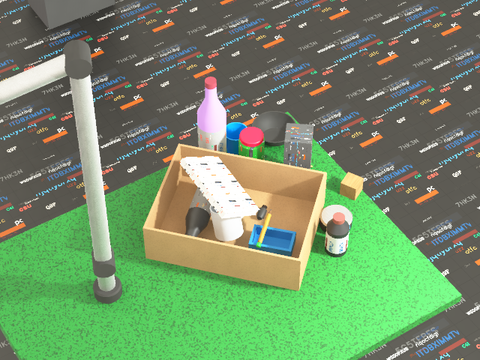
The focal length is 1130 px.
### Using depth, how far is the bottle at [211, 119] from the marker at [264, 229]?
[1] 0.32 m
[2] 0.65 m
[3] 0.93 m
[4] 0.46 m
[1]

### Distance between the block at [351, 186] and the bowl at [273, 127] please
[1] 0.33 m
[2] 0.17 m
[1]

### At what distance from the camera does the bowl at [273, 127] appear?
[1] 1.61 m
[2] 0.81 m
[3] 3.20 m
[3]

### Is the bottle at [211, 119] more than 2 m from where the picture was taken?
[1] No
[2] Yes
[2]

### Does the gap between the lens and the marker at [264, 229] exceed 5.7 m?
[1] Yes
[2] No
[2]

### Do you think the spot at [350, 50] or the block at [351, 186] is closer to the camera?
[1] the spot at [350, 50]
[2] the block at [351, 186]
[2]

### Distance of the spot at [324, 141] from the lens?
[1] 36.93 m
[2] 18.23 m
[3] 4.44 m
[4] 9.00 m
[3]

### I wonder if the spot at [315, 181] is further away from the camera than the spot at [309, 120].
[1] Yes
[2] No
[2]

